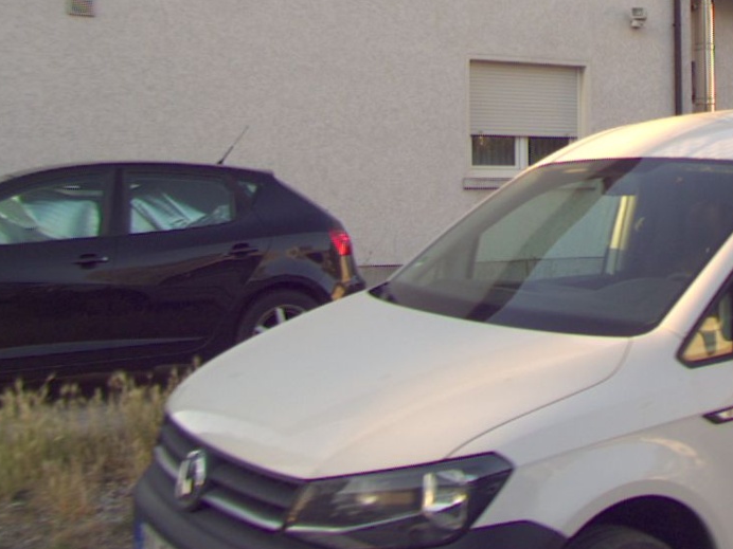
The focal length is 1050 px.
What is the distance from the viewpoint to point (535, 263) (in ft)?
11.8

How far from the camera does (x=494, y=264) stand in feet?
12.7

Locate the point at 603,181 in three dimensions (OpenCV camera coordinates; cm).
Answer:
(85, -32, 368)

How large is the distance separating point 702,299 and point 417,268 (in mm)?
1284

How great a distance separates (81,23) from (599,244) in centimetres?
696

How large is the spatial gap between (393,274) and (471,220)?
0.36m

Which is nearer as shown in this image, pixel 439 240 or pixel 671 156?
pixel 671 156

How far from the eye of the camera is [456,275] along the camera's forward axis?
12.3 feet

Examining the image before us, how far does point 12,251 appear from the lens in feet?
20.7

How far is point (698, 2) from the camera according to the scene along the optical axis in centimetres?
1185

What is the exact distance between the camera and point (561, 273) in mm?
3345

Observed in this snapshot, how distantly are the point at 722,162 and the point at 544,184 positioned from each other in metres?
0.83

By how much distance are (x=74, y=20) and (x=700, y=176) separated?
706cm

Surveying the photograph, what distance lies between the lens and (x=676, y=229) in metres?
3.07

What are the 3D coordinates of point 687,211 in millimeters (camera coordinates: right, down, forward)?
(1000, -185, 3164)

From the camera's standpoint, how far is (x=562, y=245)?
3.39 m

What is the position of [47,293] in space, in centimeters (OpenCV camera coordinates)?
(-175, 8, 628)

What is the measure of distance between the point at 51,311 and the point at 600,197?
3802 mm

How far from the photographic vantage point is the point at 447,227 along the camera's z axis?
165 inches
